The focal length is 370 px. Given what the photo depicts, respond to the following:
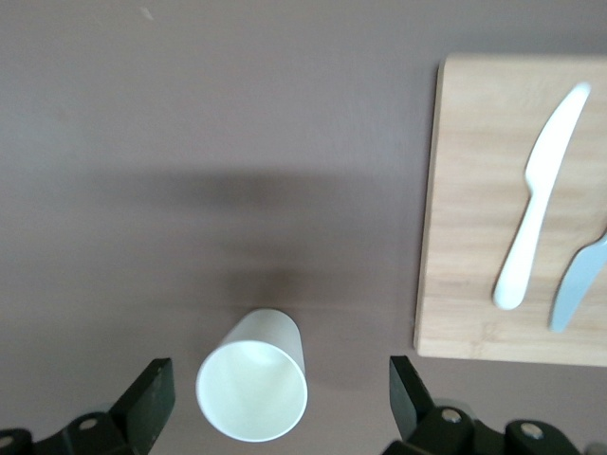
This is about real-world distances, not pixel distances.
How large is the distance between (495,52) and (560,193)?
11.9 cm

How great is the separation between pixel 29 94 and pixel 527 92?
0.389m

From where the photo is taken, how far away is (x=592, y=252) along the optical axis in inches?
11.27

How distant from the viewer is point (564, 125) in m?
0.271

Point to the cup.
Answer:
(251, 389)

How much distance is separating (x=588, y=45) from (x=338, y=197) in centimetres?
21.7

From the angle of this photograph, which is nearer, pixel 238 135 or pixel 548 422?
pixel 238 135

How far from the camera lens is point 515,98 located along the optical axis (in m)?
0.270

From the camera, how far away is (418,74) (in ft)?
0.916

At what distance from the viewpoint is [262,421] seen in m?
0.267

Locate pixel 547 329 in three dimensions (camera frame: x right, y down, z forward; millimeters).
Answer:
(200, 83, 300)

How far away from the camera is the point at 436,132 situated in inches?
11.01

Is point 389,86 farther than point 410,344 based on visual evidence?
No

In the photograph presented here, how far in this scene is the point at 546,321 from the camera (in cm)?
29.9

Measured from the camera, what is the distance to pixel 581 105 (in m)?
0.269

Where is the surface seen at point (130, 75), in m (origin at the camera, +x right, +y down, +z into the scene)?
(-0.139, -0.122, 0.288)

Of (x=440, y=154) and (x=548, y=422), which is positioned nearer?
(x=440, y=154)
